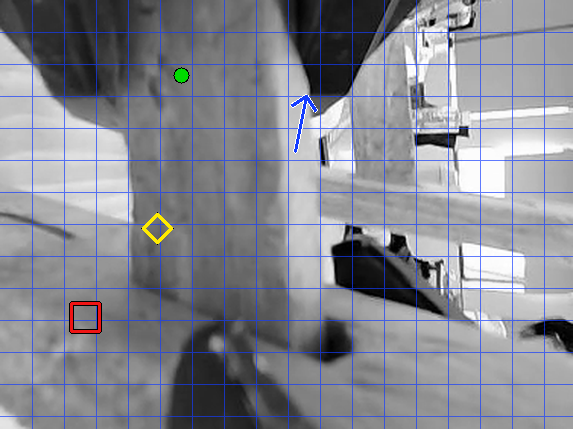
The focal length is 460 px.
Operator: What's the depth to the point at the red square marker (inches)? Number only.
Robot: 2
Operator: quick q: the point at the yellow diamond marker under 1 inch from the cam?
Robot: No.
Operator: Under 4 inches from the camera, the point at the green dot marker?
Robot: Yes.
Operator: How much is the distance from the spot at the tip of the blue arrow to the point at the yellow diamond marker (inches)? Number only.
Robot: 1
